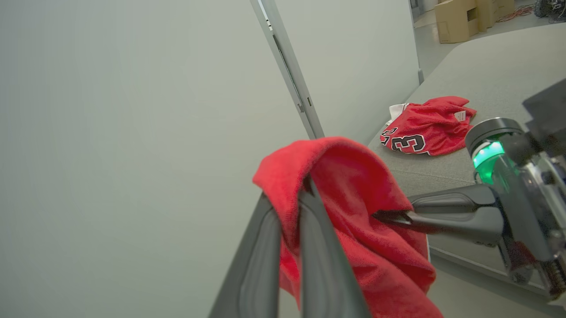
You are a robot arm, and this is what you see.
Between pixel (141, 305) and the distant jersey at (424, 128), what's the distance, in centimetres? Approximately 88.0 cm
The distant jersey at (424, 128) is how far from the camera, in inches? Approximately 19.6 in
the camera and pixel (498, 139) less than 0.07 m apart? No
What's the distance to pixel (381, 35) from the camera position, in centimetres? Approximately 100.0 cm
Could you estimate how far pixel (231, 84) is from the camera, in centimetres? Approximately 63.4 cm
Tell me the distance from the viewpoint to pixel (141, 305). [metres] Approximately 0.565 m
